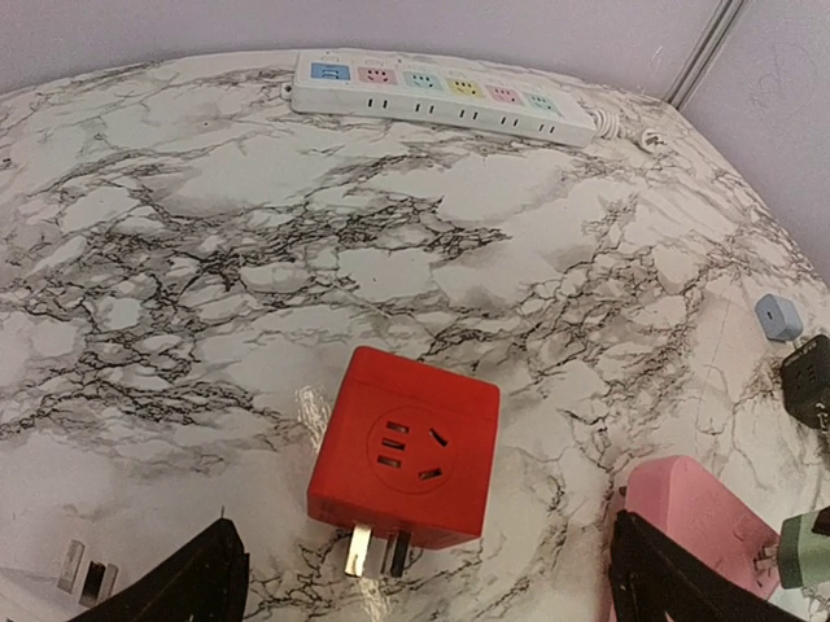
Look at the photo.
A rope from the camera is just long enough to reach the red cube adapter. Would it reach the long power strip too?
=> No
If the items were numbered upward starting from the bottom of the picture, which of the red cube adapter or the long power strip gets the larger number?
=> The long power strip
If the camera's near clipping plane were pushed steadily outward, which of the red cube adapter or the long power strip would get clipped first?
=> The red cube adapter
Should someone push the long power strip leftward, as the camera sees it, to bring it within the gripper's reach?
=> No
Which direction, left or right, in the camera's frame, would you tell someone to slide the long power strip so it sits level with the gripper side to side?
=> Right
